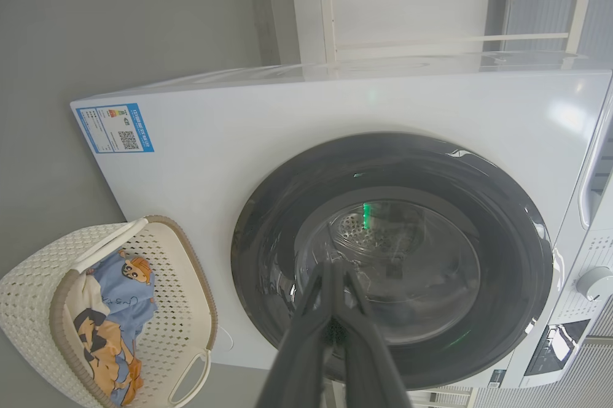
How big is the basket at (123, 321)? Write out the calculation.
True span ~ 29.8 cm
Edge pixels: (60, 238), (185, 404)
Span in pixels = sqrt((185 - 60)**2 + (404 - 238)**2) = 208 px
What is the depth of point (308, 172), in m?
0.370
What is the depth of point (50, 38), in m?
0.383
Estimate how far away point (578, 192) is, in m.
0.380
